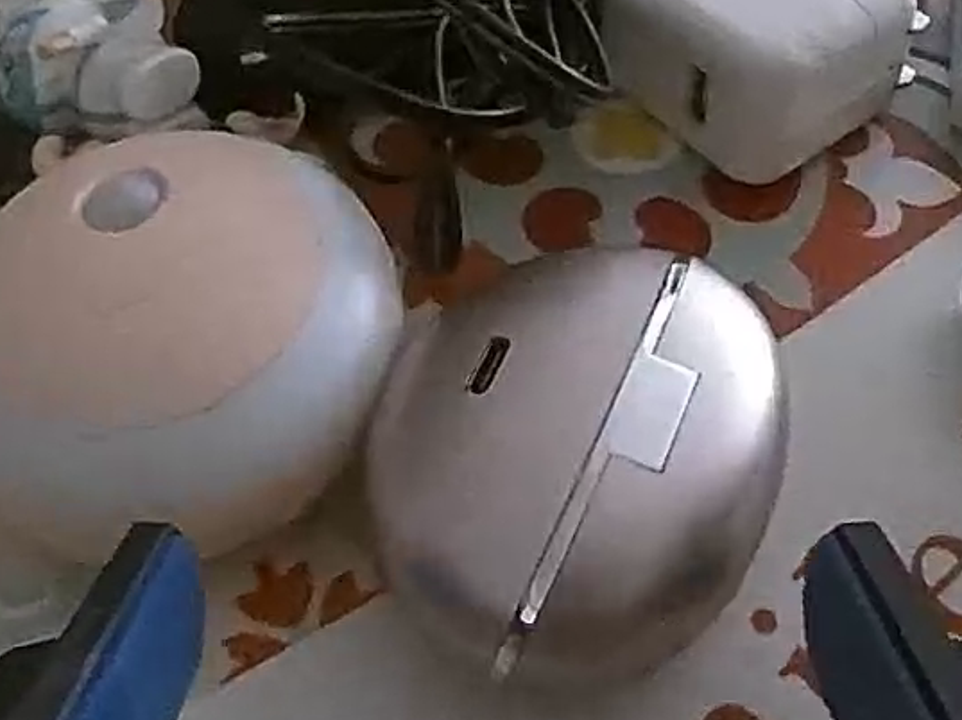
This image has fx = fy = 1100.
Q1. Pushing the metallic rose-gold dome gadget away from the white cube charger: right or left, camera view?
A1. Left.

Q2. Camera's view: is rightward or leftward the way to push the white cube charger so it ends up touching the metallic rose-gold dome gadget?
A2. Leftward.

